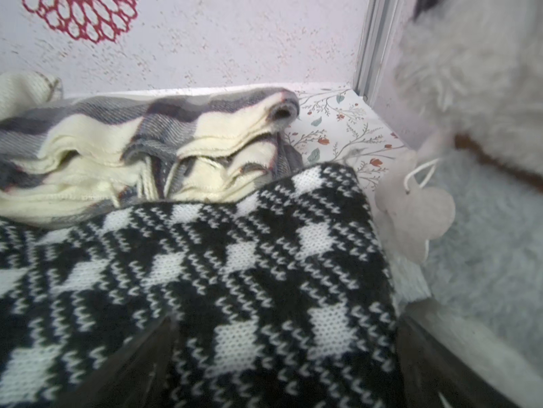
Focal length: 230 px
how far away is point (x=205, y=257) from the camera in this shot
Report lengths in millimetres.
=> 135
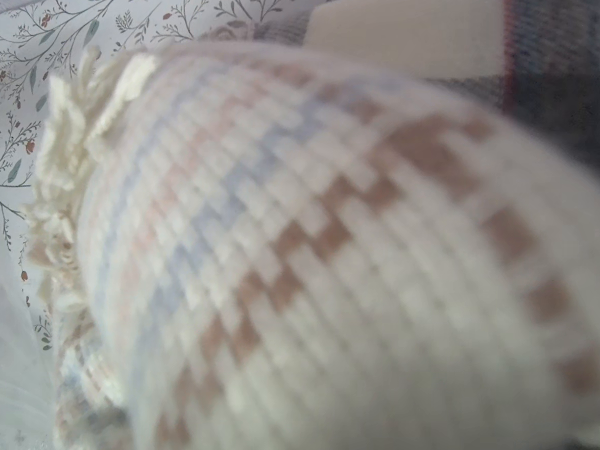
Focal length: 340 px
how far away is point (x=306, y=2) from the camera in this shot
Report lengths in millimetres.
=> 261
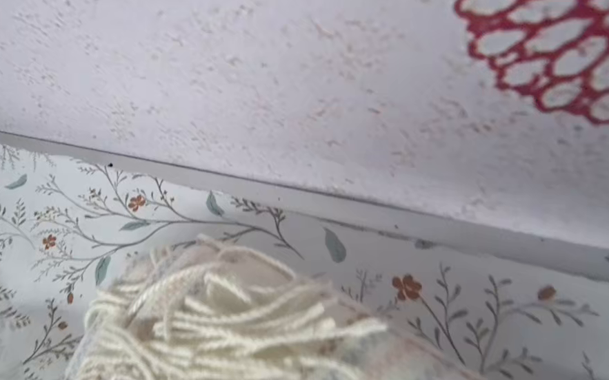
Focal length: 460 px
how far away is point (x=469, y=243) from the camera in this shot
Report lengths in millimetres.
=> 361
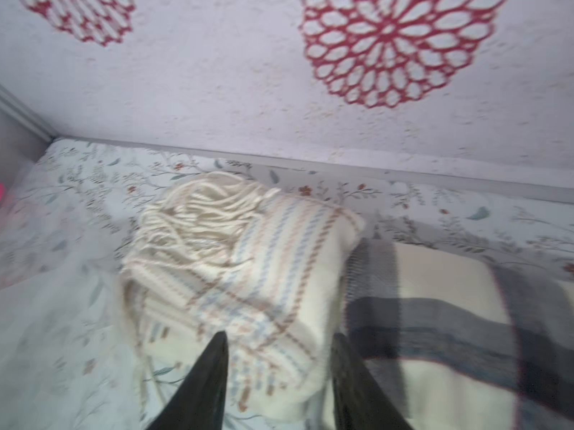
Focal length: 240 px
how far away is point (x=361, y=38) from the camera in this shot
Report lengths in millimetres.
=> 259
